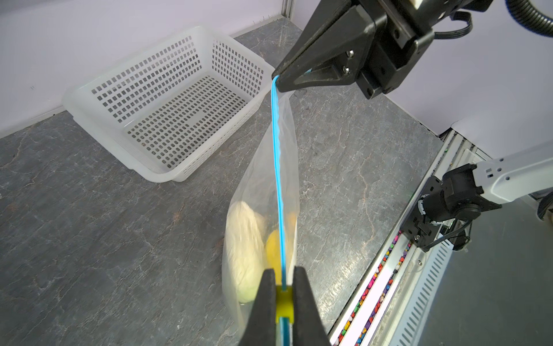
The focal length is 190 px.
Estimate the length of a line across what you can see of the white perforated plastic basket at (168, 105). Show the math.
Actual size ≈ 36.0 cm
Edges: (109, 151), (228, 36)
Apparent size = √((228 − 109)² + (151 − 36)²) = 165 px
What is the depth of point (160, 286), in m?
0.338
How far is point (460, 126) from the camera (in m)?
0.613
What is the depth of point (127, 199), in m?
0.389
